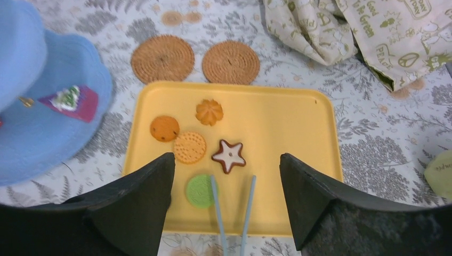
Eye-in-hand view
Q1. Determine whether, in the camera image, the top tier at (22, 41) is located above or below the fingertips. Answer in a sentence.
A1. In the camera image, the top tier at (22, 41) is above the fingertips.

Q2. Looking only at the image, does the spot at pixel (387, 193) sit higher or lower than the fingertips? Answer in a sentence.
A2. In the image, the spot at pixel (387, 193) appears lower than the fingertips.

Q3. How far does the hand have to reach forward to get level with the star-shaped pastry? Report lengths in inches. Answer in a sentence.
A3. Moving straight along its axis, the tool tip reaches the level of the star-shaped pastry after 4.1 inches.

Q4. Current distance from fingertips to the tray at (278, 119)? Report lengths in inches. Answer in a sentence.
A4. From the end effector fingertips to the tray at (278, 119) it is 9.1 inches.

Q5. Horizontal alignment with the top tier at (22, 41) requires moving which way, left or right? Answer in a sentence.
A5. For alignment with the top tier at (22, 41), the direction of travel is left.

